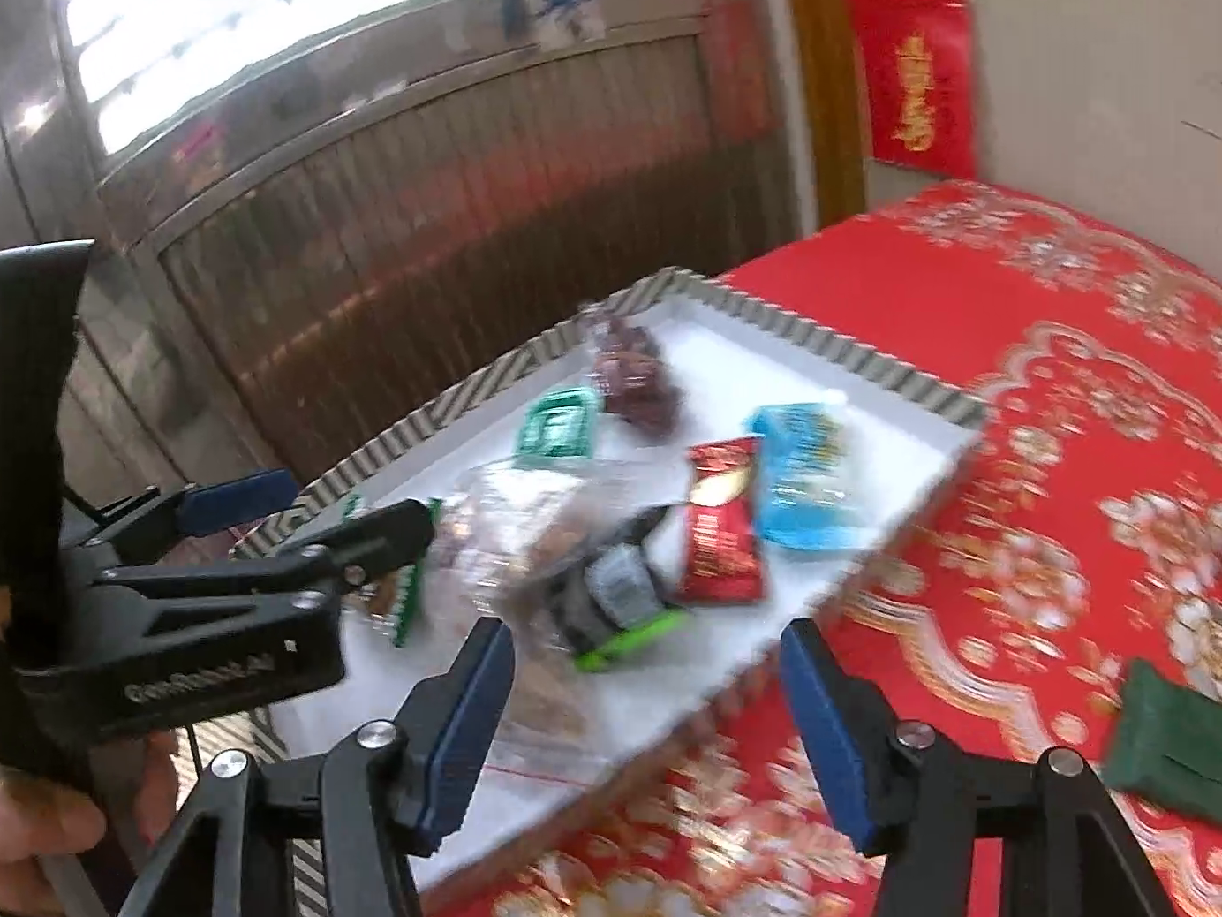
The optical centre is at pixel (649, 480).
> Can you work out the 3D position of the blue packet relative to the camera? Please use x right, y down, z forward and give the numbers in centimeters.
(6.0, -0.4, 20.7)
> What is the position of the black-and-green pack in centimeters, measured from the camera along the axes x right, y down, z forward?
(-0.9, 3.9, 18.2)
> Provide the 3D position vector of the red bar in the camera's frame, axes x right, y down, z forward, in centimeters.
(3.1, 1.6, 21.6)
